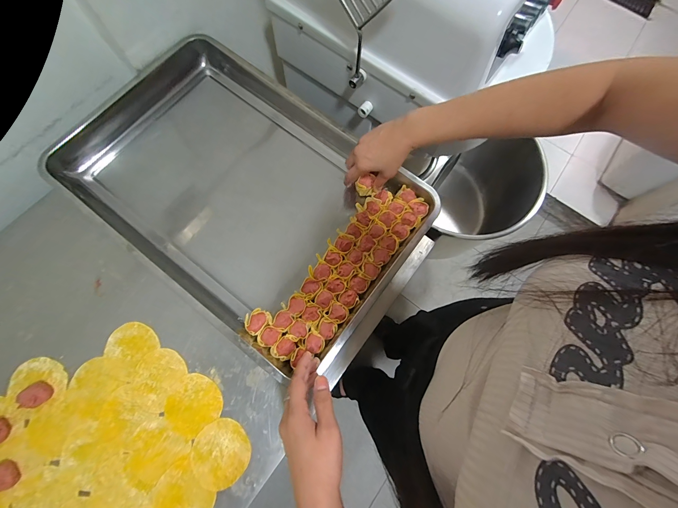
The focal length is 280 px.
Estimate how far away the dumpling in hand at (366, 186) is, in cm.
51.1
